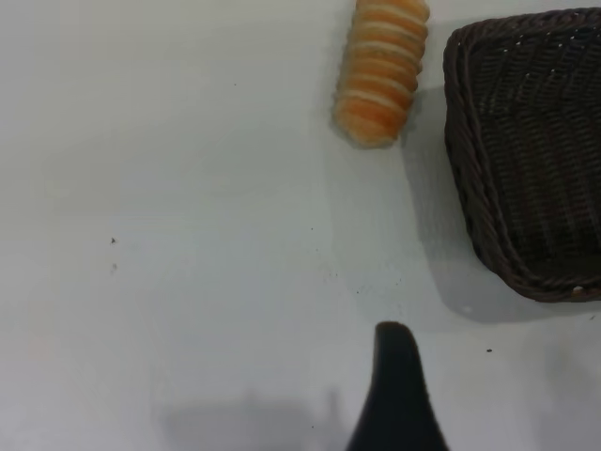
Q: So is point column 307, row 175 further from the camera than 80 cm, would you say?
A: No.
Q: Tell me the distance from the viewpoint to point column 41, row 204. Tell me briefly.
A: 45.0 cm, roughly.
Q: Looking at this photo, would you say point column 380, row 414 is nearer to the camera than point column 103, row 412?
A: Yes.
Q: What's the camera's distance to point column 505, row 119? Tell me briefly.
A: Estimated at 48.0 cm.
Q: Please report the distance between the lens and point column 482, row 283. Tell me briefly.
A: Roughly 45.1 cm.
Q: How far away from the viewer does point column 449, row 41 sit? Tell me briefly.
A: About 40.2 cm.
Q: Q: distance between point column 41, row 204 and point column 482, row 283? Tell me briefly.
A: It's about 34.8 cm.
